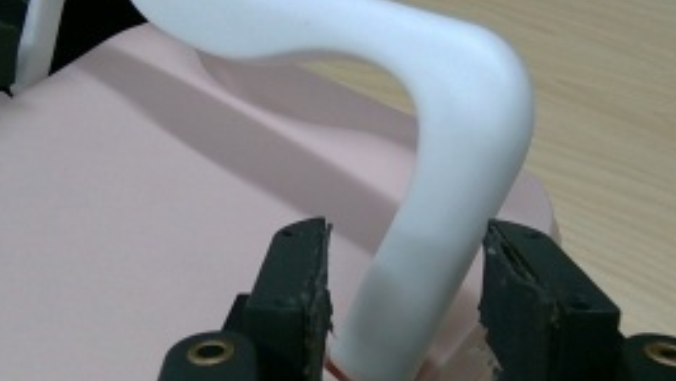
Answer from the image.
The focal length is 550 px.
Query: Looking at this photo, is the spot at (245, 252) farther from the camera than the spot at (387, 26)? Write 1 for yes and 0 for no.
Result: 1
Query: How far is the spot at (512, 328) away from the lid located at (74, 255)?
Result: As the crow flies, the spot at (512, 328) to the lid located at (74, 255) is 5.8 inches.
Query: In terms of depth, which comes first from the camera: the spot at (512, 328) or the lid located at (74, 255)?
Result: In this photo, of the spot at (512, 328) and the lid located at (74, 255), the one closer to the camera is the spot at (512, 328).
